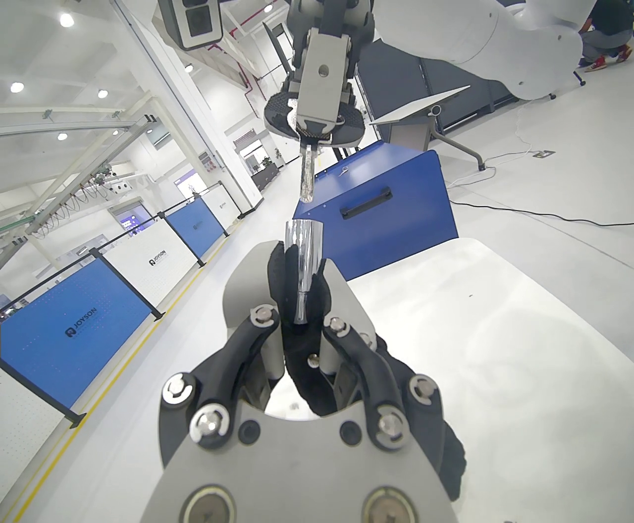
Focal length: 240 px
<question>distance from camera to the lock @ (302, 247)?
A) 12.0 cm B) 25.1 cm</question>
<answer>A</answer>
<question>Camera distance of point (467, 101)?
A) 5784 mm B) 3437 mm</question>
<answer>B</answer>
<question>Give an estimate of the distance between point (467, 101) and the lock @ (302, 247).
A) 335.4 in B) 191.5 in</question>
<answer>B</answer>
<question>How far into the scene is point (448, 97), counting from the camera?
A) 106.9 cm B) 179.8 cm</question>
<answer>B</answer>
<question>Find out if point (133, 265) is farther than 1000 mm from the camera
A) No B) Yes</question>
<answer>B</answer>
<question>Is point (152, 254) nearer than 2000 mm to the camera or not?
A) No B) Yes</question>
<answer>A</answer>
